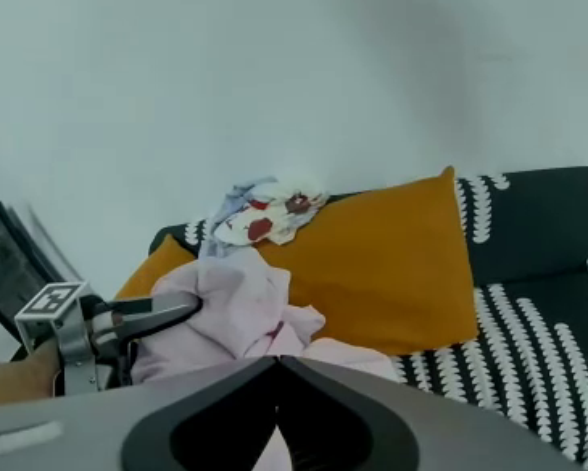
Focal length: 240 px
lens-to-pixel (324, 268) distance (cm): 47
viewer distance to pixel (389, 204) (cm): 49
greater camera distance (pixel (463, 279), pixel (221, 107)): pixel (221, 107)
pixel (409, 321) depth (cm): 46
